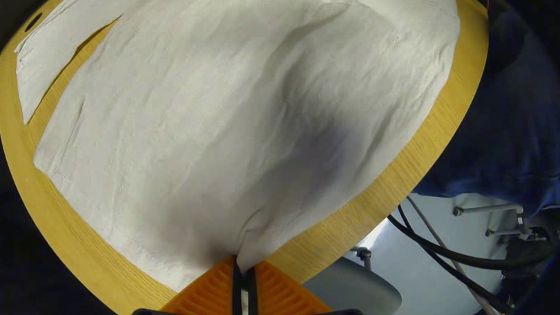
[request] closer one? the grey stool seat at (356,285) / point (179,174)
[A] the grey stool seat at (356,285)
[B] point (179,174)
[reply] [B]
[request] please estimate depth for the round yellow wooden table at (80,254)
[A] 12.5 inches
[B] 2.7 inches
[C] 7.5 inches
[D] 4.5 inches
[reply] [D]
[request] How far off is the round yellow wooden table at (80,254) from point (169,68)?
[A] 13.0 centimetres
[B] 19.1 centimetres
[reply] [B]
